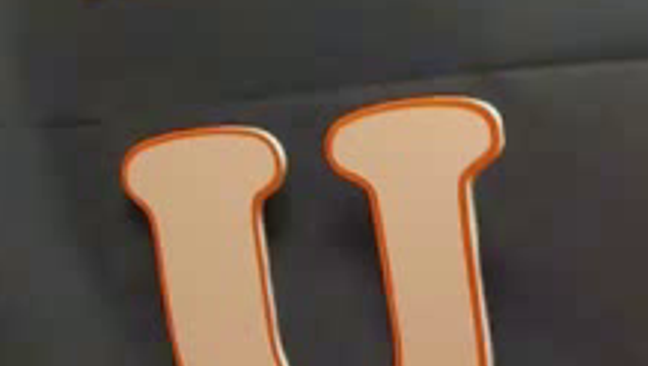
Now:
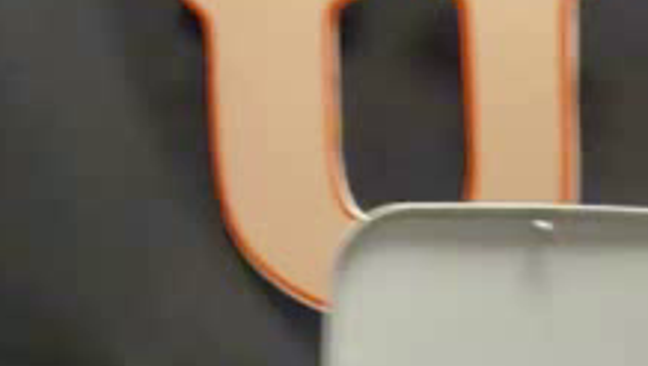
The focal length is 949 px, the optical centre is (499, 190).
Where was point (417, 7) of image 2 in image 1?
[333, 198]
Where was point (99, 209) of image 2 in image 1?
out of view
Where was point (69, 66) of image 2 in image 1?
[32, 255]
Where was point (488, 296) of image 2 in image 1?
out of view
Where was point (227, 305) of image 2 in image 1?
out of view
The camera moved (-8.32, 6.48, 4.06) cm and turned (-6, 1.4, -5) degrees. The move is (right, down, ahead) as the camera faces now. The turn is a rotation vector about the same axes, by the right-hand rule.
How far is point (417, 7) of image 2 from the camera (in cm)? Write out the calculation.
In image 1: (333, 198)
Lens distortion: too large to triangulate
Depth ~ 70.4 cm
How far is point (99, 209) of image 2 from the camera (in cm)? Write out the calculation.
In image 1: out of view, so can't triangulate
Depth ~ 74.3 cm
